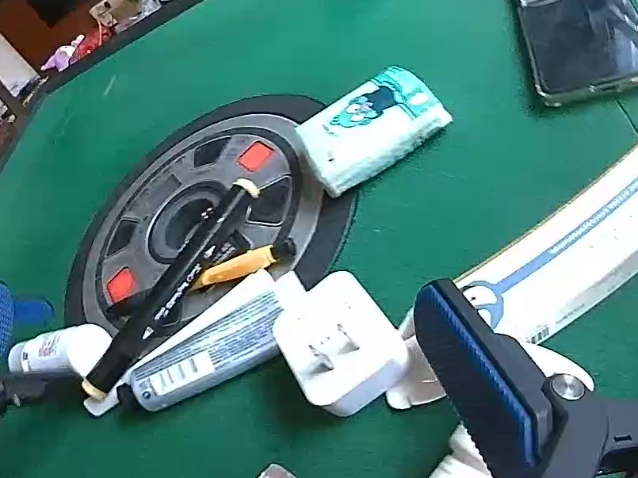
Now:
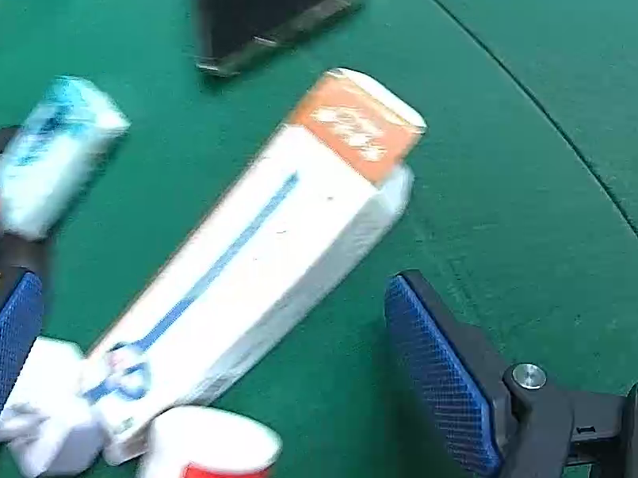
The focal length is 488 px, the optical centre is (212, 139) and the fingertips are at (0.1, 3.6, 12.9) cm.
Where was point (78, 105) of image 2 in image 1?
[419, 92]
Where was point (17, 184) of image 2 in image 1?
[337, 142]
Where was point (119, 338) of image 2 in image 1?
[478, 278]
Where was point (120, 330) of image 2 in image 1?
[479, 273]
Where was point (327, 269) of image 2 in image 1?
out of view
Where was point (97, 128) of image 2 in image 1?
[433, 115]
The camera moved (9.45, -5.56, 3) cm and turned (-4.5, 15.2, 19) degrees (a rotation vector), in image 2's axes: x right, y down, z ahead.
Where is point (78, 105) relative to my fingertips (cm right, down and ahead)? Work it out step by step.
Same point in image 1: (419, 92)
Lens distortion: too large to triangulate
Depth: about 24.8 cm
Right of the camera: about -7.0 cm
Down from the camera: about -1.8 cm
Offset = (right, down, depth) - fingertips = (-7.0, -1.8, 24.8) - (0.1, 3.6, 12.9) = (-7.1, -5.4, 11.9) cm
If I closed now, would that point be between the fingertips? no
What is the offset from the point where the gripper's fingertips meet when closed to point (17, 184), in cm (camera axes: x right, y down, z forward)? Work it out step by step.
Same point in image 1: (337, 142)
Lens distortion: too large to triangulate
Depth: about 25.3 cm
Right of the camera: about -10.7 cm
Down from the camera: about 2.5 cm
Offset = (right, down, depth) - fingertips = (-10.7, 2.5, 25.3) - (0.1, 3.6, 12.9) = (-10.8, -1.1, 12.4) cm
If I closed now, would that point be between the fingertips? no
